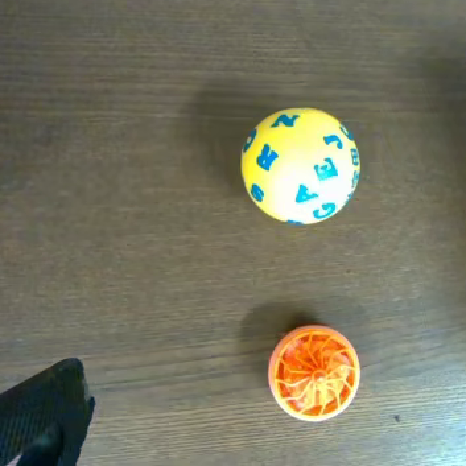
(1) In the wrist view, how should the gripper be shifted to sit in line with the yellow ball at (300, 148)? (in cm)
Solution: Right 0.2cm, then up 1.4cm
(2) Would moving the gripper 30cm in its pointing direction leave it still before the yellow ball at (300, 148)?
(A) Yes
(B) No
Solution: (B)
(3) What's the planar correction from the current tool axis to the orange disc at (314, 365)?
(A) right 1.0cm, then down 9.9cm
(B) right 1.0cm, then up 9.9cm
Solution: (A)
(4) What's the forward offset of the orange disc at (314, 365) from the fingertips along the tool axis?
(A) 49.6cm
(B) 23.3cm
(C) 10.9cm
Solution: (C)
